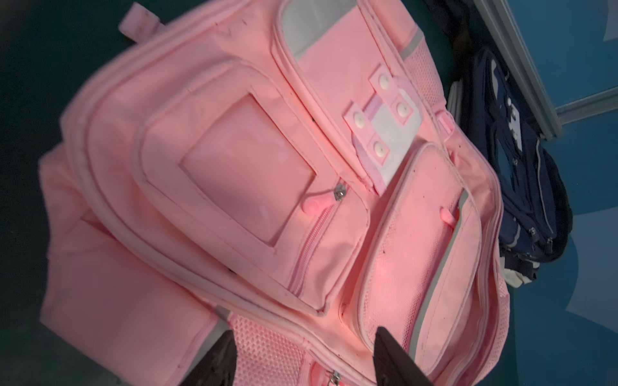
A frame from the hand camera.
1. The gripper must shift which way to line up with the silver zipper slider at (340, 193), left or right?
Right.
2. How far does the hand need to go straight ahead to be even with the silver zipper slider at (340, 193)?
90 mm.
